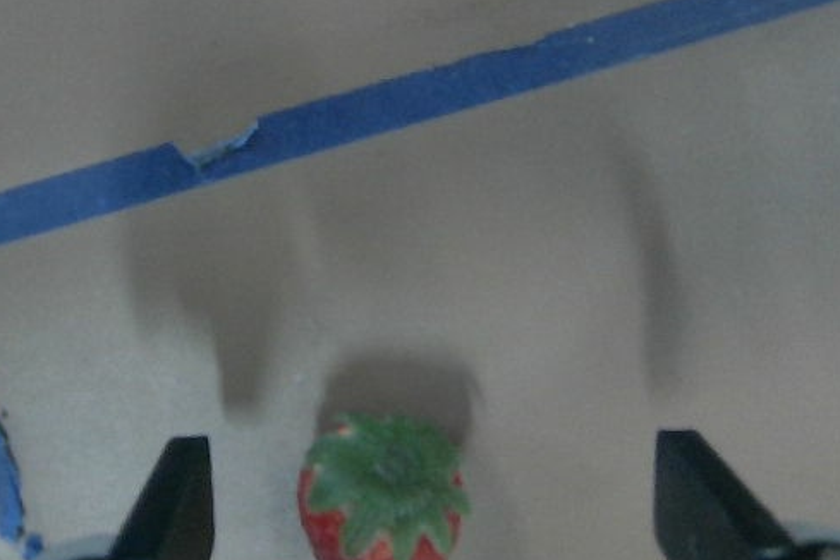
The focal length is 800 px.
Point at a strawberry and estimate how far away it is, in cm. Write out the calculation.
Location: (383, 502)
Edge pixels: (298, 497), (466, 497)
Span in the image = 466 - 298 = 168 px
Physical span ≈ 3.1 cm
Depth = focal length · physical span / span in the image = 800 · 3.1 / 168 = 14.8 cm
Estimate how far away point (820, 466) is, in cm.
17.6
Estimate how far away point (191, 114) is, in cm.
15.4
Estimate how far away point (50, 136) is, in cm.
15.3
